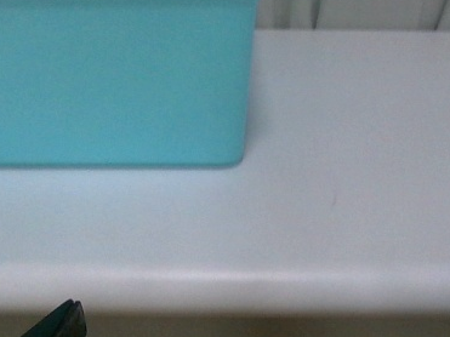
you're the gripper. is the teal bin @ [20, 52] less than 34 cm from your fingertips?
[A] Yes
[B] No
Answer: [A] Yes
